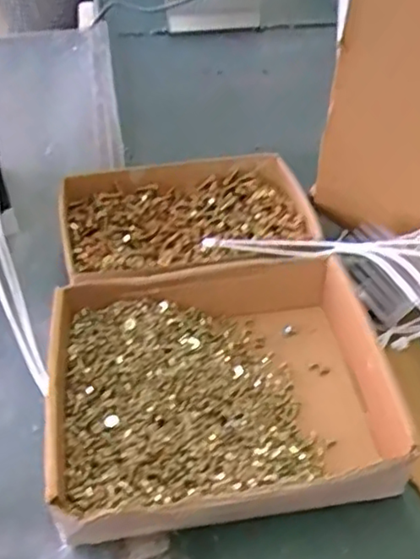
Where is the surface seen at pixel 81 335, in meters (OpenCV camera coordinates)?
(-0.093, 0.041, 0.457)

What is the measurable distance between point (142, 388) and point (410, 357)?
0.630ft

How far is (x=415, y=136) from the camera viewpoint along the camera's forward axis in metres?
0.502

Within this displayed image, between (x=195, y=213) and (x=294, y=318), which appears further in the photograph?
(x=195, y=213)

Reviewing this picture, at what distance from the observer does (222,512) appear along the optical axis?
1.154 ft

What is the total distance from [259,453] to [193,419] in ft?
0.158

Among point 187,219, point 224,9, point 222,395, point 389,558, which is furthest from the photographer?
point 224,9

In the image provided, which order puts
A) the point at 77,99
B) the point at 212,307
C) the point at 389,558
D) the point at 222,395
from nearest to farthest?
the point at 389,558 < the point at 222,395 < the point at 212,307 < the point at 77,99

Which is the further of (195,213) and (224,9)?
(224,9)

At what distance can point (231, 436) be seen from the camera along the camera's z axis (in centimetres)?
40.1

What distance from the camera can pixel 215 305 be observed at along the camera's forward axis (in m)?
0.492

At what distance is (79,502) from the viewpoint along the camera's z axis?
361 mm

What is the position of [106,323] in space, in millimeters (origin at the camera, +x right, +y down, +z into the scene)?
(-76, 32, 461)

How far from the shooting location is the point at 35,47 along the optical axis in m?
0.914

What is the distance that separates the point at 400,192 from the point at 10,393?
1.141 ft

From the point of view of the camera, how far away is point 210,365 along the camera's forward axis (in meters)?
0.450

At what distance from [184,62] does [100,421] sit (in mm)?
579

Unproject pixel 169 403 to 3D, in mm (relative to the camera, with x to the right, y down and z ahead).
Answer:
(-27, 81, 412)

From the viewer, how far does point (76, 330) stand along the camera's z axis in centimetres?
46.7

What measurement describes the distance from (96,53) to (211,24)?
17.0 cm

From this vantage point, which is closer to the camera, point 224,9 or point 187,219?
point 187,219

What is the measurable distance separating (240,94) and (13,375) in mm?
489

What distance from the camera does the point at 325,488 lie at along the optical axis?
0.354 m
